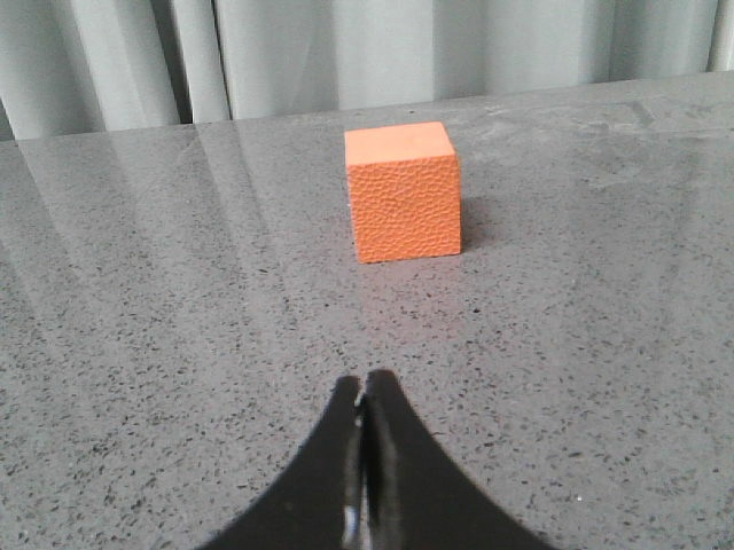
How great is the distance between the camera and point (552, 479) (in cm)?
18.3

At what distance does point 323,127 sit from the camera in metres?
0.579

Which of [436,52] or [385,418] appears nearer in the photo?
[385,418]

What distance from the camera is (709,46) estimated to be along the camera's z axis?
610 mm

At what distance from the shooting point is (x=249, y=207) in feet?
1.353

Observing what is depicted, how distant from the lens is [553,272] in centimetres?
29.3

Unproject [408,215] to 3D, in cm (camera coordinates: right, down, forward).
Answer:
(2.5, -2.5, 30.6)

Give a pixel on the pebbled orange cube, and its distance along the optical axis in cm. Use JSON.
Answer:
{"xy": [403, 190], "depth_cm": 29.9}

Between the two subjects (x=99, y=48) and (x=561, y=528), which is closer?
(x=561, y=528)

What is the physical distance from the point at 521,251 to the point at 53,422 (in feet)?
0.788

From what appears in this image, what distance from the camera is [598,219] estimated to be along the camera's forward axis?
340 millimetres

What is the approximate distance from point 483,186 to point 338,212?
10.5 centimetres

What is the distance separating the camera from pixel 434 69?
617 millimetres

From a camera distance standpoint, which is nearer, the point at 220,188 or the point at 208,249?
the point at 208,249

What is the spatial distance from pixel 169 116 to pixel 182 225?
30.7cm

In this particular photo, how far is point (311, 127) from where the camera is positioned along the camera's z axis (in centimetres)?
58.4

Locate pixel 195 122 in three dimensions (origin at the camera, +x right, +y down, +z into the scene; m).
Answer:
(-0.190, -0.159, 0.645)

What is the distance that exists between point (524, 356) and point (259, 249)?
18.1 cm
